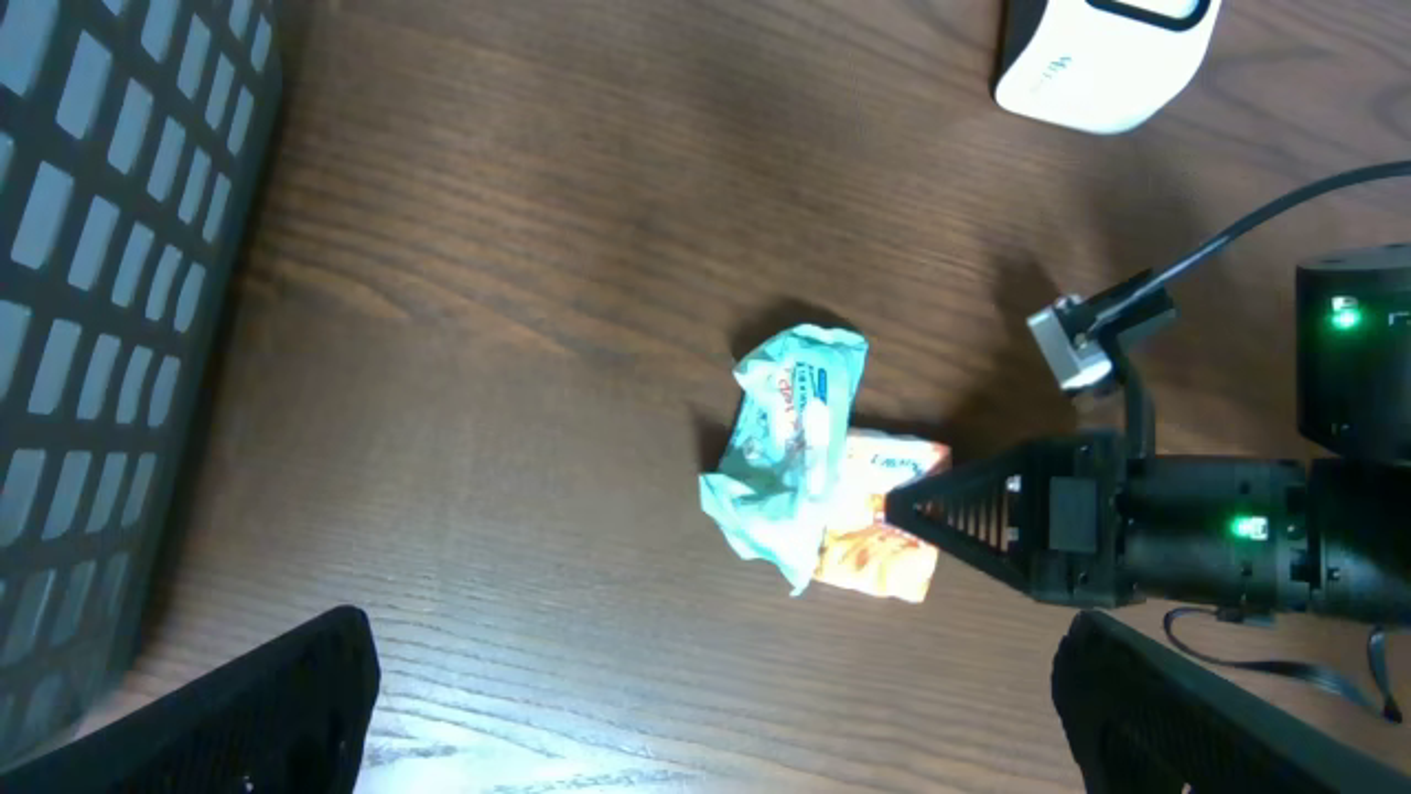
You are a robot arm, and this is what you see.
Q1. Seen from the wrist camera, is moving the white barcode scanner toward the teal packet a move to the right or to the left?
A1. left

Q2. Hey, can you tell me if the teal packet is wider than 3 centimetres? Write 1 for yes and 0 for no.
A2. 1

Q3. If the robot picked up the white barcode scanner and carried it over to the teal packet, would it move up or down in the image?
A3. down

